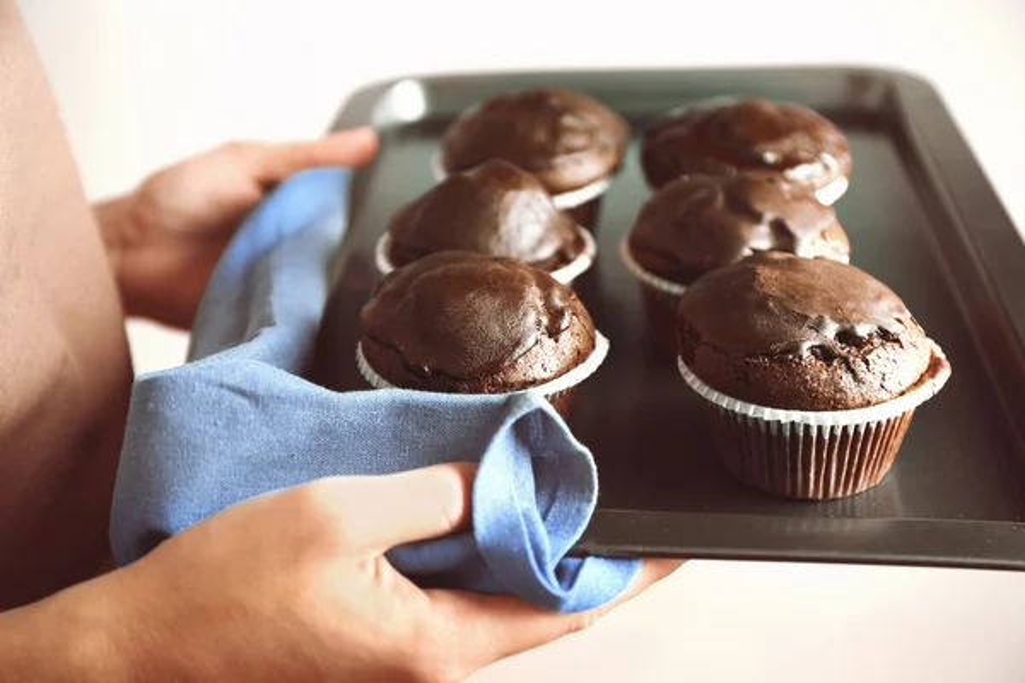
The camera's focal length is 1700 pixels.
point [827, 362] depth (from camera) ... 498 mm
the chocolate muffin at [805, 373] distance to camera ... 497 mm
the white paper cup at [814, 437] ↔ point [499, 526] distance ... 107 mm
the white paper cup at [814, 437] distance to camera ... 501 mm
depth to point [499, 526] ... 451 mm
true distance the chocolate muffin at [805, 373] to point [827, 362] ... 7 mm
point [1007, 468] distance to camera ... 508 mm
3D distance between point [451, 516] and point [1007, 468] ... 173 mm
